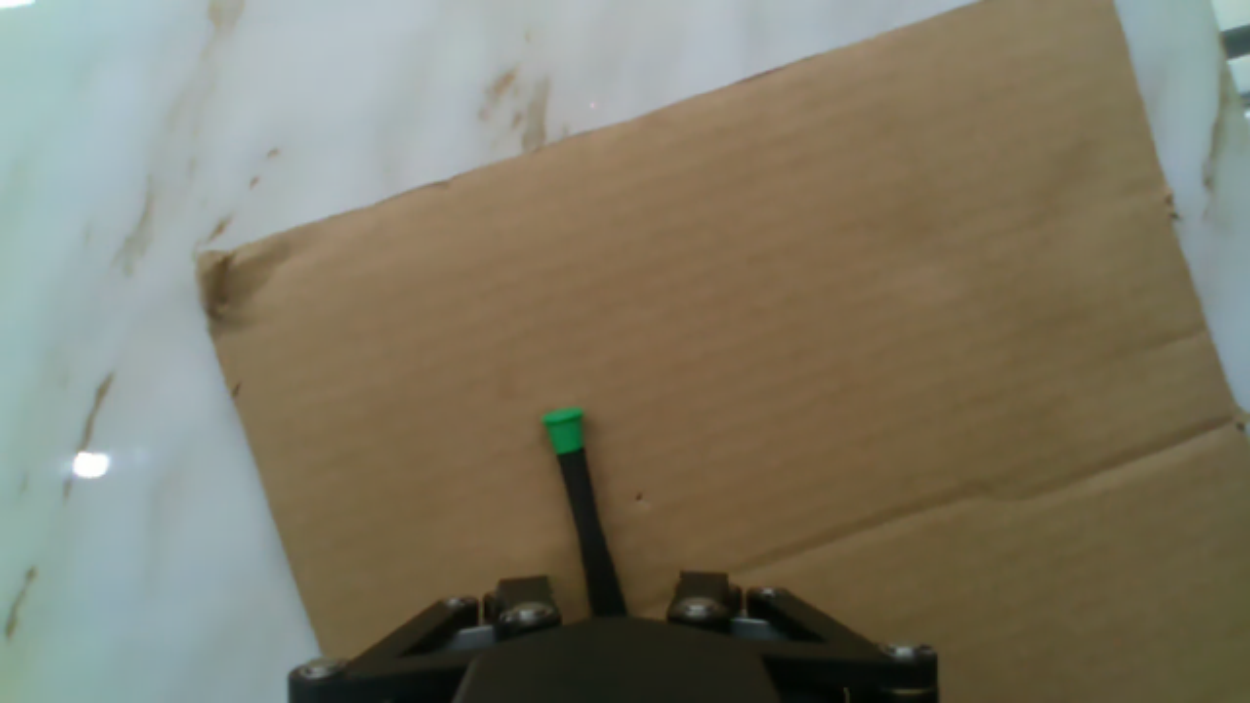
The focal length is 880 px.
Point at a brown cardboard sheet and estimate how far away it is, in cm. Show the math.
Pixel: (834, 274)
Edge pixels: (304, 597), (1201, 324)
Span in pixels = √((1201 - 304)² + (597 - 324)²) = 938 px
Real span ≈ 28.6 cm
Distance from the camera = focal length × real span / span in pixels = 880 × 28.6 / 938 = 26.8 cm
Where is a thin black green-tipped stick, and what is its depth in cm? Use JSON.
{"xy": [561, 420], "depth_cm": 25.5}
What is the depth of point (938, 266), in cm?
27.1
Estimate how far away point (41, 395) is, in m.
0.260
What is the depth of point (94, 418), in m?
0.261
